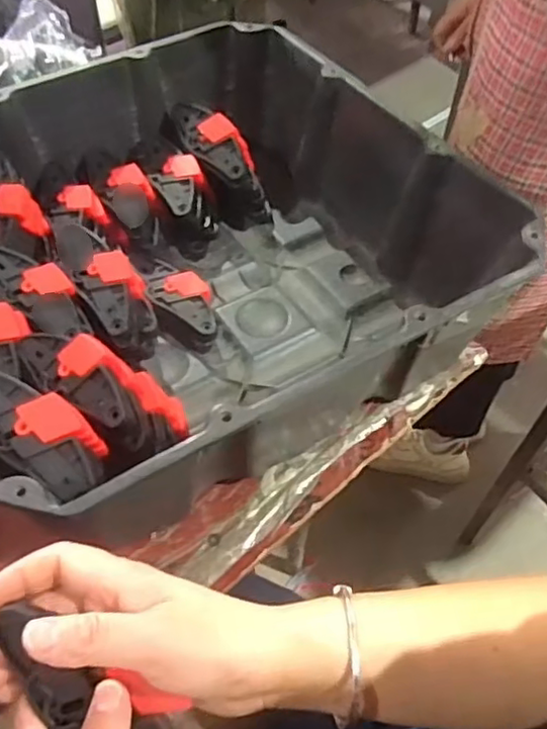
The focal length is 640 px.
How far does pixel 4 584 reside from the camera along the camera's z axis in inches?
12.10

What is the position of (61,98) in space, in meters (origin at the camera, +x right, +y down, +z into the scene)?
(-0.213, -0.266, 0.629)

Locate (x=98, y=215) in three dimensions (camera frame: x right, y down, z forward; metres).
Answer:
(-0.172, -0.146, 0.620)

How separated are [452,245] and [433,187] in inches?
2.08

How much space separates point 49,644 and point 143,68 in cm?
57.3

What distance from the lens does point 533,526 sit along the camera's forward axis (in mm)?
1225

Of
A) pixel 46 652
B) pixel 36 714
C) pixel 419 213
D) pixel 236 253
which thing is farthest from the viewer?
pixel 236 253

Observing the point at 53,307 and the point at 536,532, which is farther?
the point at 536,532

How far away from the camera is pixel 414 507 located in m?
1.26

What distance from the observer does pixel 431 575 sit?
119.7 centimetres

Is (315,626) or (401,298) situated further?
(401,298)

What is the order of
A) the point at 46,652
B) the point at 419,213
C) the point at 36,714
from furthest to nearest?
the point at 419,213
the point at 36,714
the point at 46,652

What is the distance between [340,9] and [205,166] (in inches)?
81.33

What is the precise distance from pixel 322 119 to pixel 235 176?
0.360ft

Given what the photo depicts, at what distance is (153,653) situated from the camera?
27.4cm

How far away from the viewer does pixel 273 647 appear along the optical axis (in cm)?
29.8

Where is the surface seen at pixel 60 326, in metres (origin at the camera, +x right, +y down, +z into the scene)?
(-0.179, -0.032, 0.526)

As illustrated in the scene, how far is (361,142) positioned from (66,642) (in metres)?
0.52

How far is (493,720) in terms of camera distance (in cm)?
32.0

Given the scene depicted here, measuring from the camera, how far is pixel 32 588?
31.1 cm

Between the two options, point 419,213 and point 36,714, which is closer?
point 36,714

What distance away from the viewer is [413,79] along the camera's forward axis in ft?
7.41

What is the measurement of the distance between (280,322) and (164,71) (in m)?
0.30
